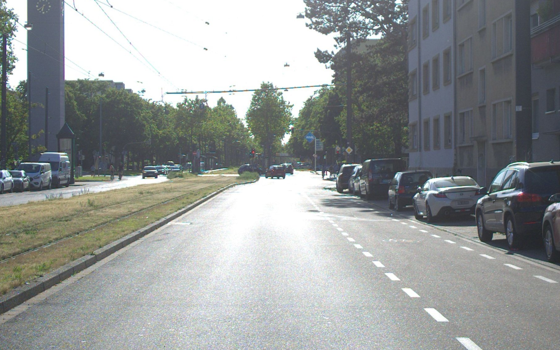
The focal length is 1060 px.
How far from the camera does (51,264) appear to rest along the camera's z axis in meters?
16.3

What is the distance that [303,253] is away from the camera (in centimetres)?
2048

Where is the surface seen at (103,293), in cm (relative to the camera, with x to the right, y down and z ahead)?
(-229, 153, 1383)

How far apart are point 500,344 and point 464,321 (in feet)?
4.77

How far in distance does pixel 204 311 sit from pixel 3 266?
15.3 ft

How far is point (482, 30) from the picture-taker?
150 ft

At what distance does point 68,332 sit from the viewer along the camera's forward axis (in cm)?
1054

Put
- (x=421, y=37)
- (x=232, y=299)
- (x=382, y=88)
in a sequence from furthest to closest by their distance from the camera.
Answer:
1. (x=382, y=88)
2. (x=421, y=37)
3. (x=232, y=299)

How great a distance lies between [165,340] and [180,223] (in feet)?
66.1

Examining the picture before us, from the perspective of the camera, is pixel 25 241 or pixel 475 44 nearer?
pixel 25 241

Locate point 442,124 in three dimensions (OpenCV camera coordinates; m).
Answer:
(8.71, -2.71, 56.90)

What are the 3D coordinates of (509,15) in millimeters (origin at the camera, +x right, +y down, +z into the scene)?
(8767, -6052, 40483)

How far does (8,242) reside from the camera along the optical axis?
782 inches

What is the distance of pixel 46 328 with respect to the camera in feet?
35.2

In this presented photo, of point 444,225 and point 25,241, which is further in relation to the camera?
point 444,225

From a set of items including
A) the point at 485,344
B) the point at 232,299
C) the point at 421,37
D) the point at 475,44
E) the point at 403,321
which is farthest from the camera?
the point at 421,37

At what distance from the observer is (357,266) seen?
58.4 feet

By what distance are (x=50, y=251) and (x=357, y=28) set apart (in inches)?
2466

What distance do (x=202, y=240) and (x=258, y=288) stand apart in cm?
924

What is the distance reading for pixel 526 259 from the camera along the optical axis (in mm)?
19748

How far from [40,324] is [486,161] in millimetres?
35920

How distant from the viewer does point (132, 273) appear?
16.4 metres

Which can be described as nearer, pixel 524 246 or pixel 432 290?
pixel 432 290
